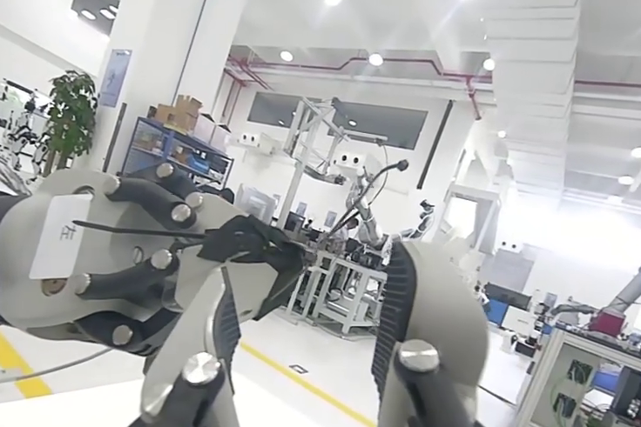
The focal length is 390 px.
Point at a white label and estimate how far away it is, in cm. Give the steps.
Location: (56, 255)
Edge pixels: (50, 278), (71, 195)
Apparent size = √((71 - 50)² + (278 - 195)²) = 86 px
Physical size ≈ 3.7 cm
Depth = focal length × physical size / apparent size = 390 × 3.7 / 86 = 16.8 cm
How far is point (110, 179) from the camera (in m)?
0.16
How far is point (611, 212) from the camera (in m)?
6.06
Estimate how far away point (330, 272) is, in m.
4.30
